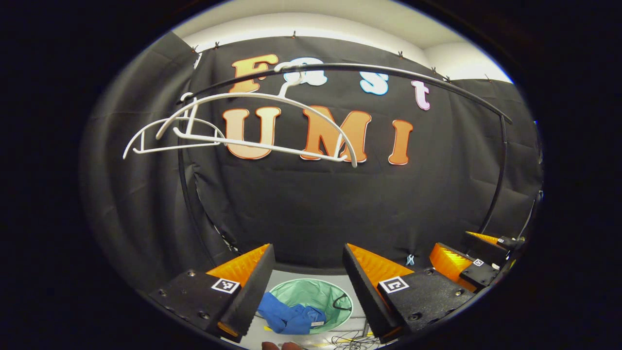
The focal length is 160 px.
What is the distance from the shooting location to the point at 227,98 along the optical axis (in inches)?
24.63

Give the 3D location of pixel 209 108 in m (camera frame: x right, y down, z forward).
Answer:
(-0.547, -0.429, 0.632)

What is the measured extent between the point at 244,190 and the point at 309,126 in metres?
0.52

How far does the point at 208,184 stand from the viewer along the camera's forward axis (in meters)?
0.81

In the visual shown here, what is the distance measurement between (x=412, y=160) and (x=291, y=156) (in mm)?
663

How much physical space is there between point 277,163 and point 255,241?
25.99 inches

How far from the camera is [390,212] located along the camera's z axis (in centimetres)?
83.7

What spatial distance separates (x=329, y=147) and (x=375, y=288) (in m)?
0.69

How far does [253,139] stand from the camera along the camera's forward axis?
70.6 centimetres

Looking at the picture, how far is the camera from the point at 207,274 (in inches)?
2.68

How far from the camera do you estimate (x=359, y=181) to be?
0.78m

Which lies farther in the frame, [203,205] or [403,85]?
[203,205]

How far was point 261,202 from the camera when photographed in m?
0.83

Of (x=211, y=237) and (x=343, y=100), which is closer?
(x=343, y=100)

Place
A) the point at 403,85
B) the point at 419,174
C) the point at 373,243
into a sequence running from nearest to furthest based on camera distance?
1. the point at 403,85
2. the point at 419,174
3. the point at 373,243

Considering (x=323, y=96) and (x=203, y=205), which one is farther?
(x=203, y=205)

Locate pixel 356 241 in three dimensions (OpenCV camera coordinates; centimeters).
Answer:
(30.7, 48.0, 91.5)

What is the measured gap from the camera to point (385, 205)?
0.82m

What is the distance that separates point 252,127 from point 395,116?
28.58 inches

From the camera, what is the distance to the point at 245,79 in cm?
24.4

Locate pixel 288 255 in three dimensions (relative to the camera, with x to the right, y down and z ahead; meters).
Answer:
(-0.157, 0.630, 0.975)

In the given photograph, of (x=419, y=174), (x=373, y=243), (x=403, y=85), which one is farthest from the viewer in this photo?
(x=373, y=243)

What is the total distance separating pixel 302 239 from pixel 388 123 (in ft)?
3.02
